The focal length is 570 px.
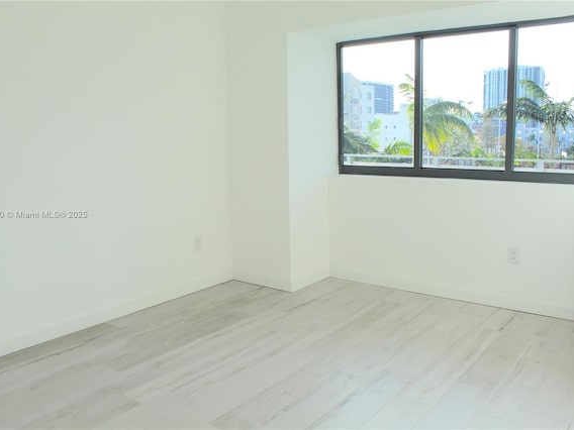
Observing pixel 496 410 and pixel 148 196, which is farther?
pixel 148 196

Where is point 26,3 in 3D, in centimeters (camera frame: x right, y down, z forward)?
(-148, -121, 325)

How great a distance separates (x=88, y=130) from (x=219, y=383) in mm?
1816

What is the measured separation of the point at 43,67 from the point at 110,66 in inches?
18.7

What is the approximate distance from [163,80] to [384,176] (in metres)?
1.84

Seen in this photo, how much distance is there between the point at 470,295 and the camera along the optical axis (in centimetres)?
411

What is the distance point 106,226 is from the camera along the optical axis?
3802 mm

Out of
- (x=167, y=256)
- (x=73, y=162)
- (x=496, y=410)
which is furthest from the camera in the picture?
(x=167, y=256)

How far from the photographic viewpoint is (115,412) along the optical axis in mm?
2638

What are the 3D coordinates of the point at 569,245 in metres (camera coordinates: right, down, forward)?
(1.81, 0.20, 3.69)

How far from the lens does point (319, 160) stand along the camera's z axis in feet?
15.3

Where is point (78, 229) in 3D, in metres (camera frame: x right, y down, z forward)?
(-1.32, 0.09, 3.63)

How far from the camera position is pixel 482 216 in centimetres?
401

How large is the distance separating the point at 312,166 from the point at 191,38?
4.41 feet

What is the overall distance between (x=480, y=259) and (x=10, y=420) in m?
3.07

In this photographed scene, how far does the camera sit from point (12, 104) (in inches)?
127

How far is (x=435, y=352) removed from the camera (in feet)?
10.7

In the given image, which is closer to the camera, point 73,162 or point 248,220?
point 73,162

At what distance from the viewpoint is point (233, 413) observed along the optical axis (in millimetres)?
2615

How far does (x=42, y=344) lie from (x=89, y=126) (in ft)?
4.52

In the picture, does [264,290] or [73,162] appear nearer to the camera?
[73,162]

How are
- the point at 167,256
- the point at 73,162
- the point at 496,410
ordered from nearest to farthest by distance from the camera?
the point at 496,410, the point at 73,162, the point at 167,256

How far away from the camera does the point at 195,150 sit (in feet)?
14.5
